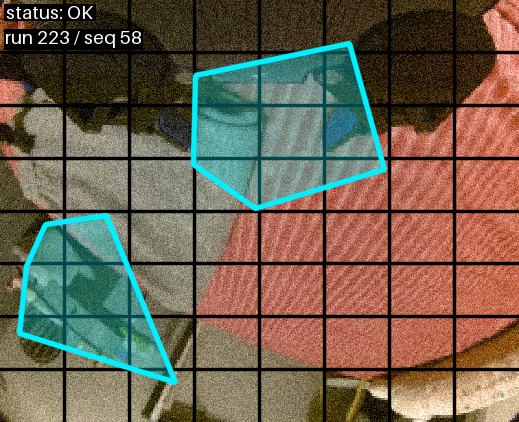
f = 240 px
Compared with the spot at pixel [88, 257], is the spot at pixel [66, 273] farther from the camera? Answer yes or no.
no
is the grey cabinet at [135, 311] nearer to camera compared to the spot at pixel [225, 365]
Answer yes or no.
yes
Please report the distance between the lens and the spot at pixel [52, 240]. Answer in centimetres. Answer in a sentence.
The spot at pixel [52, 240] has a depth from the camera of 104 centimeters.
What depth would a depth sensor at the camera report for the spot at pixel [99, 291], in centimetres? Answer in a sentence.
The spot at pixel [99, 291] appears at a camera distance of 125 centimeters.
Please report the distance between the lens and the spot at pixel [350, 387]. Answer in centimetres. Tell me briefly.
The spot at pixel [350, 387] sits 142 centimeters from the camera.
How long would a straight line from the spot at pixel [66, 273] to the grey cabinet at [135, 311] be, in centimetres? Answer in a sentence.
The Euclidean distance from the spot at pixel [66, 273] to the grey cabinet at [135, 311] measures 49 centimeters.
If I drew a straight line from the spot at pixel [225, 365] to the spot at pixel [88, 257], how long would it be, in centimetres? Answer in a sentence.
The distance from the spot at pixel [225, 365] to the spot at pixel [88, 257] is 127 centimeters.
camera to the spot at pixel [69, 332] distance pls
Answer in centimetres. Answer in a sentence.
Seen from the camera, the spot at pixel [69, 332] lies at a depth of 109 centimeters.
